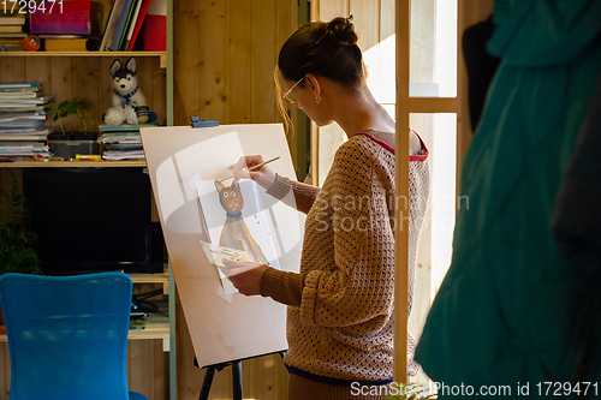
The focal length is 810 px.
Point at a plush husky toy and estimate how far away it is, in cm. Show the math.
Pixel: (128, 88)
Endpoints: (117, 60), (142, 123)
Span in the image = sqrt((142 - 117)^2 + (123 - 60)^2) = 68 px
Actual span: about 23.4 cm
Depth = focal length * actual span / span in the image = 810 * 23.4 / 68 = 278.7 cm
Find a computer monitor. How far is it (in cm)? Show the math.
Pixel: (94, 219)
Endpoints: (24, 193), (162, 244)
Span in the image = sqrt((162 - 24)^2 + (244 - 193)^2) = 147 px
Actual span: about 50.8 cm
Depth = focal length * actual span / span in the image = 810 * 50.8 / 147 = 279.9 cm
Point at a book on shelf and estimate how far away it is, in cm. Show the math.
Pixel: (124, 127)
Endpoints: (99, 129), (158, 125)
Span in the image = sqrt((158 - 99)^2 + (129 - 125)^2) = 59 px
Actual span: about 20.0 cm
Depth = focal length * actual span / span in the image = 810 * 20.0 / 59 = 274.6 cm
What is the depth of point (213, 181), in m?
2.219
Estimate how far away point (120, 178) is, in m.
2.802
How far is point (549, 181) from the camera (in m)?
1.195
